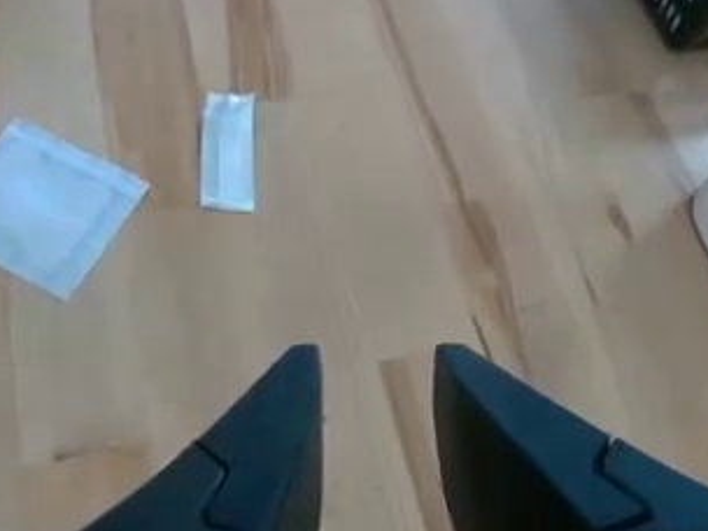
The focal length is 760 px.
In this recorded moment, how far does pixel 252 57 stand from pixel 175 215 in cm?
9.1

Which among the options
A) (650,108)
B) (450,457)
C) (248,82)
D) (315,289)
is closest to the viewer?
(450,457)

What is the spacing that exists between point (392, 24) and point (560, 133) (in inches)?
3.82

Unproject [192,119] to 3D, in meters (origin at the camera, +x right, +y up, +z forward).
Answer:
(-0.070, 0.063, 0.325)

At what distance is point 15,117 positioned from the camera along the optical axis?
1.015 ft

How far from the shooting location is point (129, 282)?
0.939 ft

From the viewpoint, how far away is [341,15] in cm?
37.0

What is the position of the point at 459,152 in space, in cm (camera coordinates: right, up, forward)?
(4.7, 5.1, 34.4)

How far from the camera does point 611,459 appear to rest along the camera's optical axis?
7.2cm

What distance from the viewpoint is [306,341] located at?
28.9cm

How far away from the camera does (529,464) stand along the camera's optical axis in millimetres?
72

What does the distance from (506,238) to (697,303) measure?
87 mm

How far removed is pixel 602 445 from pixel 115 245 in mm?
248

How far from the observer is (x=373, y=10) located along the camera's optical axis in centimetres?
37.4

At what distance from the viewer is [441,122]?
1.149 ft

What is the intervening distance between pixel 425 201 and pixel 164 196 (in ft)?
0.361

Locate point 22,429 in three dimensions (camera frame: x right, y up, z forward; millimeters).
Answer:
(-114, -56, 255)

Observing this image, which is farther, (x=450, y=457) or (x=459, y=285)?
(x=459, y=285)

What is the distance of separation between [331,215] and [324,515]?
0.120 metres

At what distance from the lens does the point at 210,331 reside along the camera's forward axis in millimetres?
284

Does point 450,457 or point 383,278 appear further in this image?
point 383,278

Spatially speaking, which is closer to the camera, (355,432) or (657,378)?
(355,432)

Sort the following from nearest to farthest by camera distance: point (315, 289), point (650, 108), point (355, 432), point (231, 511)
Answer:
point (231, 511) < point (355, 432) < point (315, 289) < point (650, 108)
